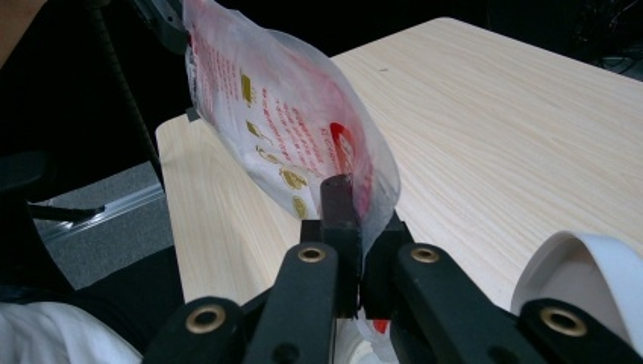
**Depth to the spot at <145, 343>, please. Report lengths in centimetres. Return JSON.**
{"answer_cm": 35.9}

**Depth to the lid @ <582, 279>, please. Report lengths in centimetres. Return JSON.**
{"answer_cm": 10.8}

**Depth to the spot at <543, 220>, please. Report lengths in centimetres. Return JSON.**
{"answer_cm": 30.2}

**Depth to the spot at <38, 216>, please. Report lengths in centimetres. Return JSON.**
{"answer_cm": 121.2}

**Depth to the spot at <75, 193>, please. Report lengths in centimetres. Return JSON.**
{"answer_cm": 142.9}

